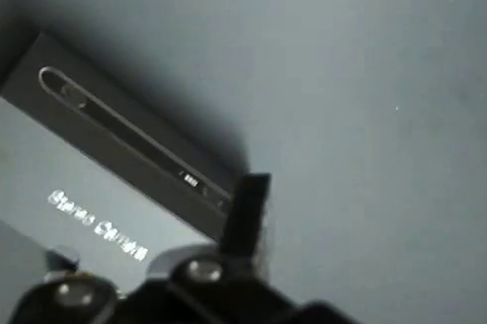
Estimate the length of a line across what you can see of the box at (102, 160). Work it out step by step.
Physical size ≈ 11.8 cm
Opposite edges: (41, 245), (142, 105)
Apparent size = √((142 - 41)² + (245 - 105)²) = 173 px
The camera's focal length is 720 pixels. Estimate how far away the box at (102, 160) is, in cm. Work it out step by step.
Distance = focal length × physical size / apparent size = 720 × 11.8 / 173 = 49.1 cm
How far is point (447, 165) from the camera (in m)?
0.599
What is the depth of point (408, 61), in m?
0.547
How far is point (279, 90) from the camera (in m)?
0.549
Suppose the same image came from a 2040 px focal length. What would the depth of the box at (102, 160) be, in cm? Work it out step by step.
Distance = focal length × physical size / apparent size = 2040 × 11.8 / 173 = 139.1 cm
